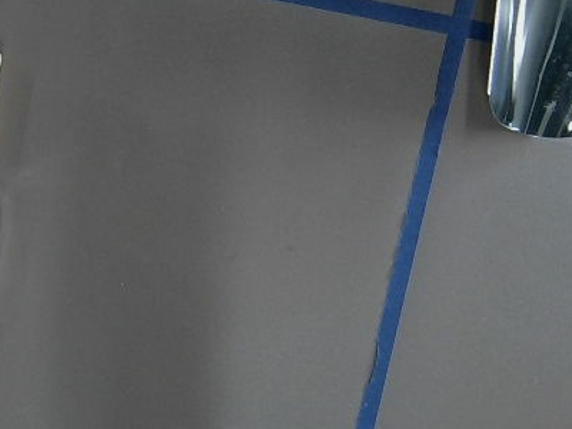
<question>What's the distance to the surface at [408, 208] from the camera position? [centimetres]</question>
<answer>37</answer>
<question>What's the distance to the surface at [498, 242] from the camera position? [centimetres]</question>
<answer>38</answer>
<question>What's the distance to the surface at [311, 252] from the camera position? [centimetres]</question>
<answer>37</answer>
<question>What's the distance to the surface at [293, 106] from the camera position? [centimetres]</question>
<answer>37</answer>
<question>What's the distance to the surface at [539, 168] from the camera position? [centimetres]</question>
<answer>37</answer>
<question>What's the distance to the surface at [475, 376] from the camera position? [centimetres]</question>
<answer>38</answer>
